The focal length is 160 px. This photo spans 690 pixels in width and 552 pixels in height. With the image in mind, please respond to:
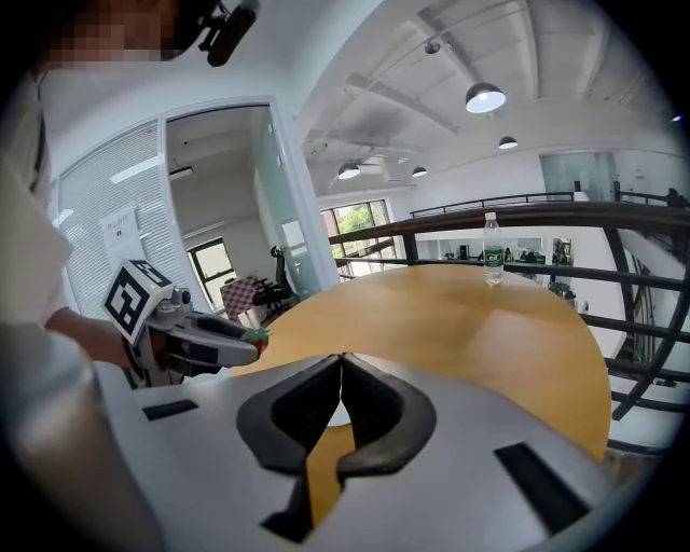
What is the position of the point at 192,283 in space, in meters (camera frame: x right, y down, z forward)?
(-1.031, 0.074, 0.867)

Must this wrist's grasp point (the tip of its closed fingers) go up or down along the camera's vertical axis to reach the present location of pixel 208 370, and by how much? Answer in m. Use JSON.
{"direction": "down", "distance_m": 0.067}

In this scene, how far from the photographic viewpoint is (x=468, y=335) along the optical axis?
0.972ft

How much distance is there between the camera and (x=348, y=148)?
3941 mm

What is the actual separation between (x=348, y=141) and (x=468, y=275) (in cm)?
471.0

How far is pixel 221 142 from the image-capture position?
212.2 centimetres

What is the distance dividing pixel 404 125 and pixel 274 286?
5.270 m

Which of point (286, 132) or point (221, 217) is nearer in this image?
point (286, 132)

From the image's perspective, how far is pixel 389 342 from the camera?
0.368 metres

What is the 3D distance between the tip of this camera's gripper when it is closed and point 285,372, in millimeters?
41

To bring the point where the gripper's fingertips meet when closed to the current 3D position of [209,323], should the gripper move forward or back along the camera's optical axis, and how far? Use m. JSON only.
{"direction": "forward", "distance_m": 0.074}

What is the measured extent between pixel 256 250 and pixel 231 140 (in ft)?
8.257

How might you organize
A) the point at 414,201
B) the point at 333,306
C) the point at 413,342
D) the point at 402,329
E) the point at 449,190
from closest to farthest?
the point at 413,342 → the point at 402,329 → the point at 333,306 → the point at 449,190 → the point at 414,201

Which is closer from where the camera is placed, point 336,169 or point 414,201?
point 336,169

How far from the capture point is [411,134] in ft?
12.966

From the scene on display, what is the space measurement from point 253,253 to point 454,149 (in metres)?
6.959

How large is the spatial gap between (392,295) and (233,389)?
58.1 cm

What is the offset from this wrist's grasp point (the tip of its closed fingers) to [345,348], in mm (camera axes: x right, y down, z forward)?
(10, 142, 284)

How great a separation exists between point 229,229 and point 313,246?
333.1cm

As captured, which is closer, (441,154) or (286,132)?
(286,132)

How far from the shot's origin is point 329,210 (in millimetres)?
4957

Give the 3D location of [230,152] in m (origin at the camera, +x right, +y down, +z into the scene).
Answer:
(-2.302, -2.413, 2.438)

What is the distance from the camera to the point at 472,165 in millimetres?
3863

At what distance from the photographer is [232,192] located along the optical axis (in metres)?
3.176

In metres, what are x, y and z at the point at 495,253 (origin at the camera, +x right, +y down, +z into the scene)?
(0.457, -0.055, 0.388)

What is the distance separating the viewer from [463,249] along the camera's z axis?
4.802 m

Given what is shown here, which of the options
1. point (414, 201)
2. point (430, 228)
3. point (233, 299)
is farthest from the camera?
point (414, 201)
